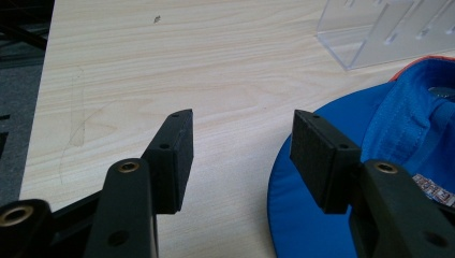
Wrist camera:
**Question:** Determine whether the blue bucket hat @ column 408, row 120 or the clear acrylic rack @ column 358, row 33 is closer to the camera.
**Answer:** The blue bucket hat

